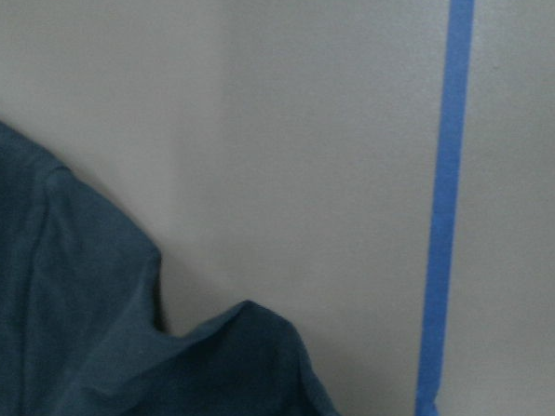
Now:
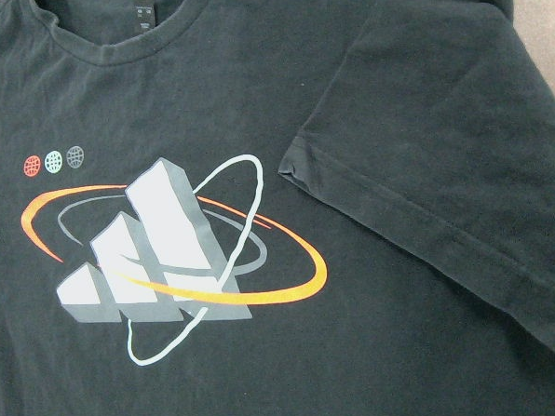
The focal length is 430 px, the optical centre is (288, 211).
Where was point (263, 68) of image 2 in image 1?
out of view
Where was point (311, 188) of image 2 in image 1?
out of view
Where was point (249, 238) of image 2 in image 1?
out of view
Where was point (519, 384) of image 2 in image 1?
out of view
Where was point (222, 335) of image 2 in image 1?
out of view
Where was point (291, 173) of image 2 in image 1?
out of view
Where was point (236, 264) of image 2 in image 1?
out of view
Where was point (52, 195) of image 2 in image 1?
out of view
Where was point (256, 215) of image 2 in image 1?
out of view
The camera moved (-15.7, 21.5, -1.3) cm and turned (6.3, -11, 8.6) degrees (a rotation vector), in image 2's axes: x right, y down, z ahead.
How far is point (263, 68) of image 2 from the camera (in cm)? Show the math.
In image 1: out of view, so can't triangulate
Depth by eye ≈ 28.3 cm
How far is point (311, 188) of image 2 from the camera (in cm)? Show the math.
In image 1: out of view, so can't triangulate
Depth by eye ≈ 26.1 cm
